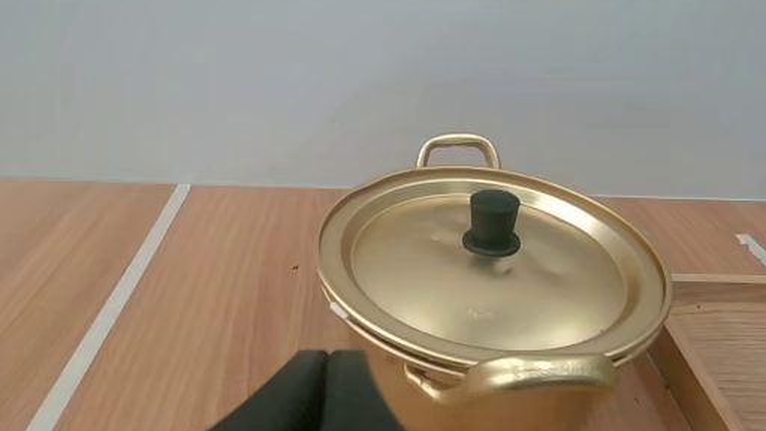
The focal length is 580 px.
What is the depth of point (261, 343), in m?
0.33
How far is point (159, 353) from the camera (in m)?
0.32
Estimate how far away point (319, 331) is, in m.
0.34
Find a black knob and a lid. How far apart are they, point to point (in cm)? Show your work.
Black knob: at (494, 208), depth ~ 26.8 cm
Lid: at (461, 264), depth ~ 27.0 cm
Difference in the image plane ~ 3.0 cm
Depth difference = 27.0 - 26.8 = 0.2 cm
Straight-line distance = sqrt(difference in the image plane**2 + depth difference**2) = sqrt(3.0**2 + 0.2**2) = 3.0 cm
